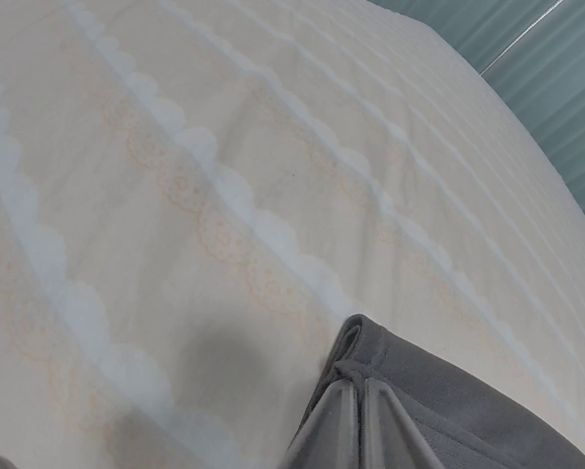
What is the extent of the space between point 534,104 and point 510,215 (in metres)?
1.304

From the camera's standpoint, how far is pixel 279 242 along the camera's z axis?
0.119m

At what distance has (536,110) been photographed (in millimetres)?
883

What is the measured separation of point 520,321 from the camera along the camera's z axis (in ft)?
0.527

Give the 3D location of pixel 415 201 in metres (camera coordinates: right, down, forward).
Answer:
(0.087, -0.025, 0.173)

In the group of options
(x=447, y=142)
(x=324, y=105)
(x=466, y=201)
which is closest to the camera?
(x=324, y=105)

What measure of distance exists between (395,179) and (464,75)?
0.727m

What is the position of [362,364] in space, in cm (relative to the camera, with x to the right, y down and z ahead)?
(2.7, 5.5, 9.8)

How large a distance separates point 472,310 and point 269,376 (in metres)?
0.140

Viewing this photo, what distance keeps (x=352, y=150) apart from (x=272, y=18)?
19.5 cm

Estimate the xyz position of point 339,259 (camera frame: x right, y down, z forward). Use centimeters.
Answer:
(2.3, 1.2, 12.6)

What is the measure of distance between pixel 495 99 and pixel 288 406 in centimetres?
107.3

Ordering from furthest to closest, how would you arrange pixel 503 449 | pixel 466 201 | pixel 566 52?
pixel 566 52 → pixel 466 201 → pixel 503 449

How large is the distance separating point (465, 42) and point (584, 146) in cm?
85.0

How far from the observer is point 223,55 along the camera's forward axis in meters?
0.171

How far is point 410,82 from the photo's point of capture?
302 mm

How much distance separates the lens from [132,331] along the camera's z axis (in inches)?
3.22

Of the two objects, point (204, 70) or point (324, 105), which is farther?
point (324, 105)

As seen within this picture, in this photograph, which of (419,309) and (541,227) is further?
(541,227)

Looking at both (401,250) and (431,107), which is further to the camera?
(431,107)

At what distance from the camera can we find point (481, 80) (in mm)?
764

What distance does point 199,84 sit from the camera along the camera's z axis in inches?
5.74

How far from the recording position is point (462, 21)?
0.932m
